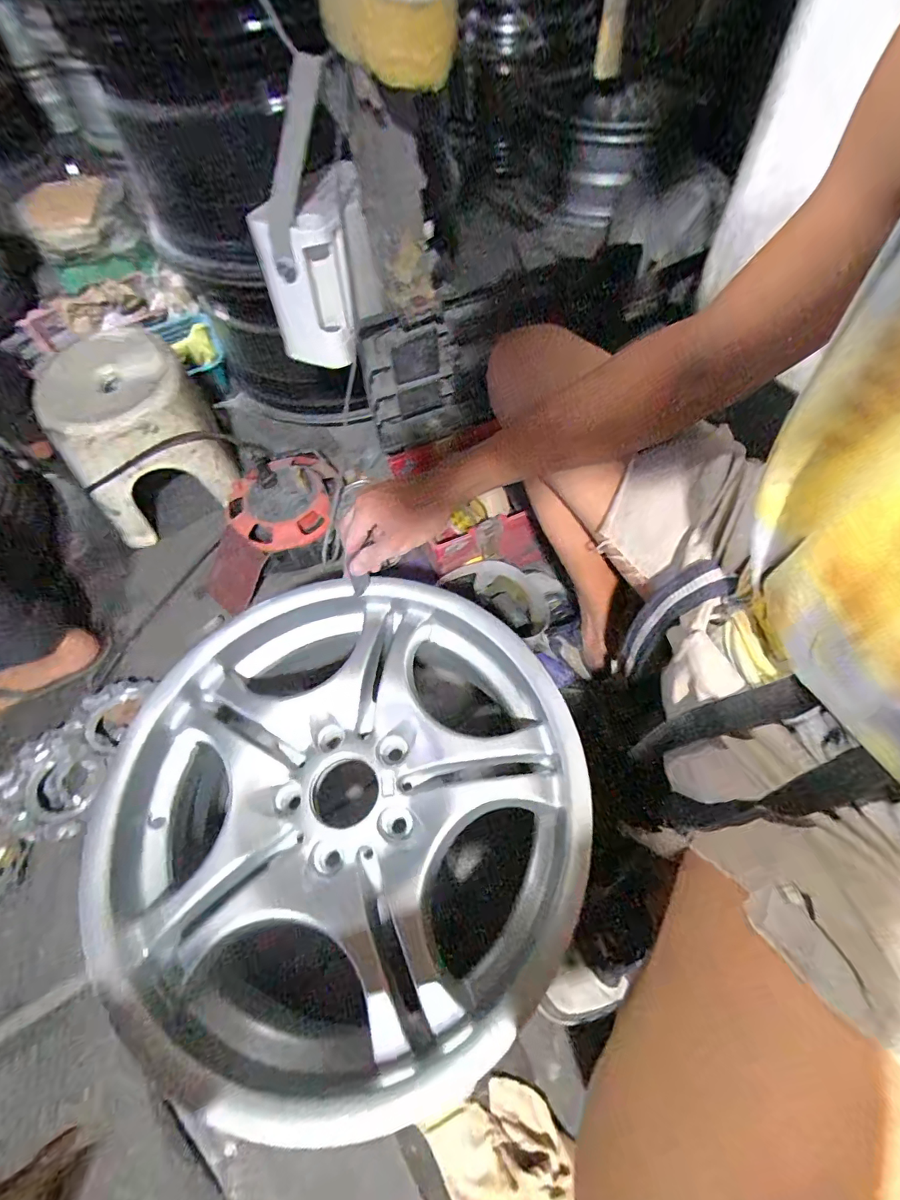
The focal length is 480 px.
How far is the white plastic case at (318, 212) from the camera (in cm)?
57.5
